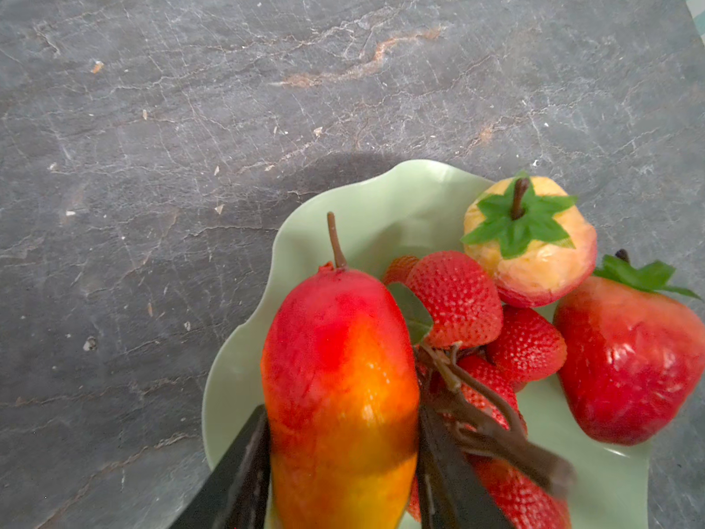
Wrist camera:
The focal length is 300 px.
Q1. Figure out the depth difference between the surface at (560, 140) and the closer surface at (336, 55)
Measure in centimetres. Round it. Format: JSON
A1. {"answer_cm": 6}

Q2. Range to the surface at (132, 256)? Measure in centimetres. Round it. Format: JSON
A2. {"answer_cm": 16}

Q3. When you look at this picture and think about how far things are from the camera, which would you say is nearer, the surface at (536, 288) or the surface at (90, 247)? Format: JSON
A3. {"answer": "surface at (536, 288)"}

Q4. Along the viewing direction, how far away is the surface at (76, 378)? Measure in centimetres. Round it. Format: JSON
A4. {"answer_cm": 15}

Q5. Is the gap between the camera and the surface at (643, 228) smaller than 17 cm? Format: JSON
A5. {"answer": false}

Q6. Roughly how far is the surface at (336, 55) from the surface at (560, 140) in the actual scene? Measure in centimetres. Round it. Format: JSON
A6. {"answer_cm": 23}

